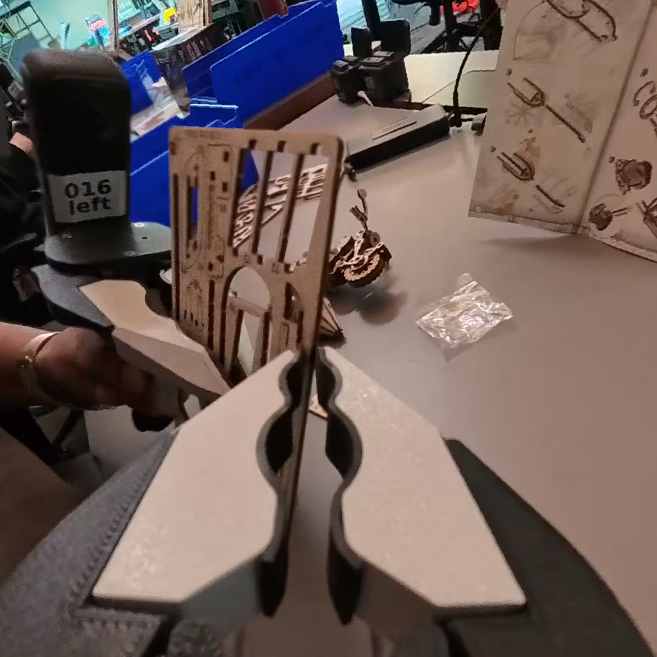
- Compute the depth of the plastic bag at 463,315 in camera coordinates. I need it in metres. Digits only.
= 0.347
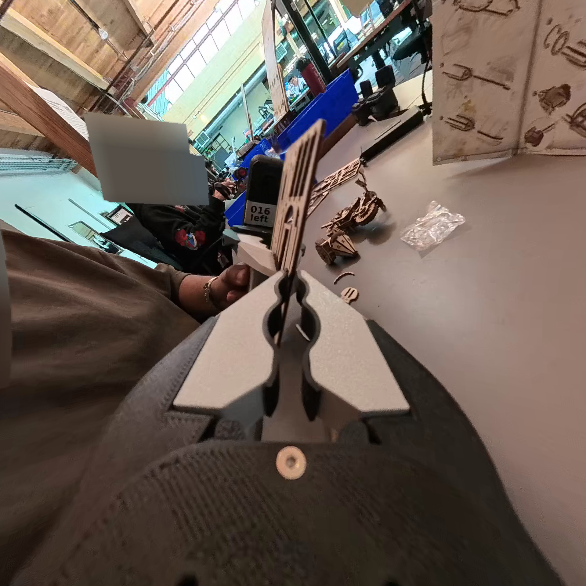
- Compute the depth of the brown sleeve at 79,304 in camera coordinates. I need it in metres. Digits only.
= 0.276
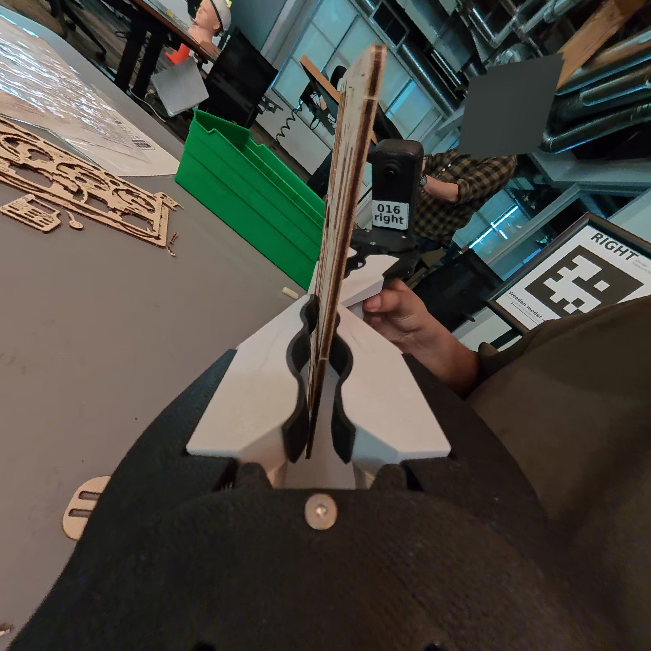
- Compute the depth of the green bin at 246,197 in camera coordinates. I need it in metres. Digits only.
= 0.407
